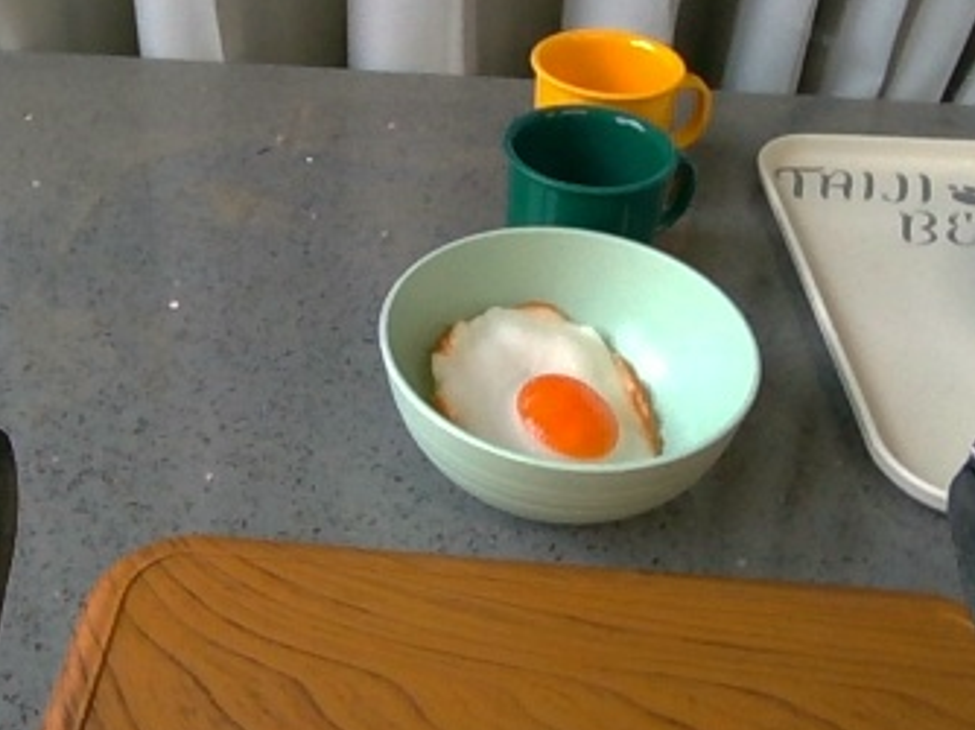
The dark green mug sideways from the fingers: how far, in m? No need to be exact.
0.10 right
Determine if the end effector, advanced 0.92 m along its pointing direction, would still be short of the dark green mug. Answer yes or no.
No
